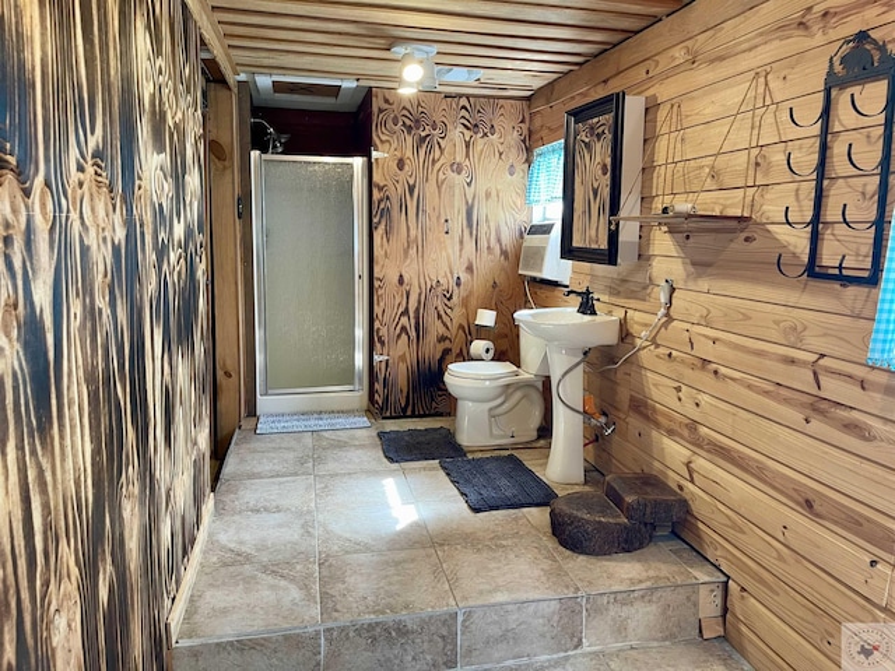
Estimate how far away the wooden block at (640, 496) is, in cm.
253.1
